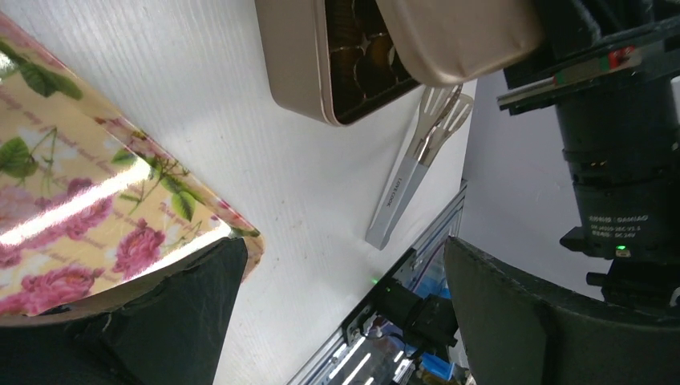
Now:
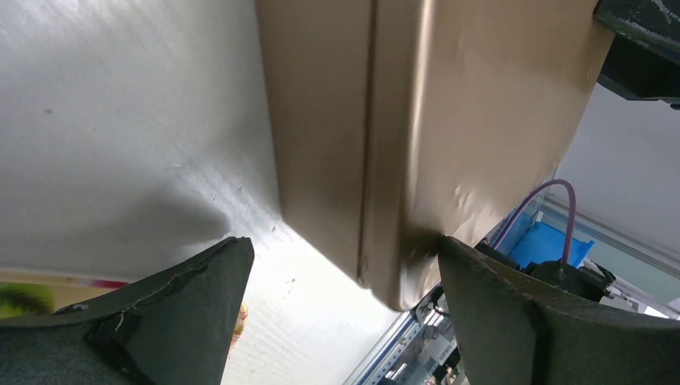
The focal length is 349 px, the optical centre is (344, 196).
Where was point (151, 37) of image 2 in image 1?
[261, 115]
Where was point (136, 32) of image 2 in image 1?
[258, 113]
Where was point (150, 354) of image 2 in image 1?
on the gripper
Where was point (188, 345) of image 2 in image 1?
on the gripper
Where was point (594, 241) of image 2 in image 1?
hidden
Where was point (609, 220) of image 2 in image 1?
hidden
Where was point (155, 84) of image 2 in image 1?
[257, 132]
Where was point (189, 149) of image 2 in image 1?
[258, 161]
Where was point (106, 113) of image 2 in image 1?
[240, 139]
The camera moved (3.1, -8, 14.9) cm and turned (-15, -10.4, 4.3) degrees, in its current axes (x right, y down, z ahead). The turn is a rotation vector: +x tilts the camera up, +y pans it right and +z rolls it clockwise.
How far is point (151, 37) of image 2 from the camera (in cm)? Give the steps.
Same point in image 1: (261, 115)
Lens distortion: small
With the camera's turn undone = (261, 115) rotated by (15, 10.4, -4.3) degrees = (311, 19)
Shift in x = 311 - 151 = 160 px
Pixels from centre = 311 - 344 = -33 px
Depth = (focal length * move right - pixels from centre * move ahead) / shift = (349 * 3.1 - (-33) * 14.9) / 160 = (1081.9 - (-491.7)) / 160 = 1573.6 / 160 = 9.8 cm
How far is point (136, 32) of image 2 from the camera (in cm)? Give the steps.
Same point in image 1: (258, 113)
Lens distortion: small
With the camera's turn undone = (258, 113) rotated by (15, 10.4, -4.3) degrees = (308, 17)
Shift in x = 308 - 136 = 172 px
Pixels from centre = 308 - 344 = -36 px
Depth = (focal length * move right - pixels from centre * move ahead) / shift = (349 * 3.1 - (-36) * 14.9) / 172 = (1081.9 - (-536.4)) / 172 = 1618.3 / 172 = 9.4 cm
